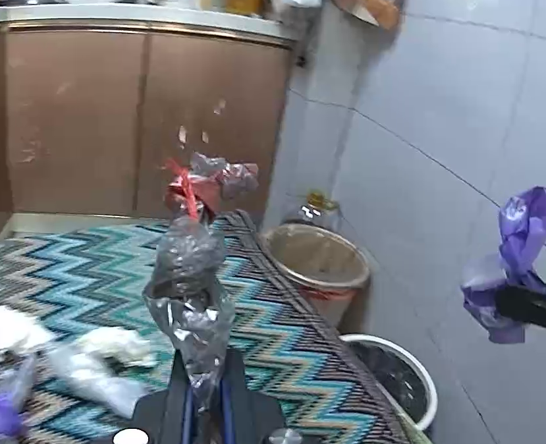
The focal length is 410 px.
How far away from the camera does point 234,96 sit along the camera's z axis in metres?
1.24

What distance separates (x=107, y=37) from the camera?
104.6 cm

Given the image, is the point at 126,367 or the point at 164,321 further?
the point at 126,367

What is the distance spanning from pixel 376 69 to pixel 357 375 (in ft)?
2.86

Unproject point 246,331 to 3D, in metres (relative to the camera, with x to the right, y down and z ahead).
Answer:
(-0.027, 0.117, 0.424)

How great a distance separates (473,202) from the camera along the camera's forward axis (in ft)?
2.24

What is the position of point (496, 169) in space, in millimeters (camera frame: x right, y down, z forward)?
(396, -97, 629)

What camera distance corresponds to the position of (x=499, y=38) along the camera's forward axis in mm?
601

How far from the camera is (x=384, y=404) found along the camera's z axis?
1.206ft

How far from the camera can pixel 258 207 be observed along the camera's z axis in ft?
4.77

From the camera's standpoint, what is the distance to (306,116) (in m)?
1.15

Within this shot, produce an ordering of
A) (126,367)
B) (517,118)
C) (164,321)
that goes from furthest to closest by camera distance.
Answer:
(517,118) > (126,367) > (164,321)

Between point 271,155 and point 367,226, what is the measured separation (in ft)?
1.54

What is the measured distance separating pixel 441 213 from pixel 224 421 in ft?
2.55

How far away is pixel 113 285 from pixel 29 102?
0.96m

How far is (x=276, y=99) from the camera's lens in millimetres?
1280

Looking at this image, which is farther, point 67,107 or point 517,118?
point 67,107

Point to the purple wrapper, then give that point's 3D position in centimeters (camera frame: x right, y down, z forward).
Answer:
(514, 253), at (14.0, 1.5, 20.2)
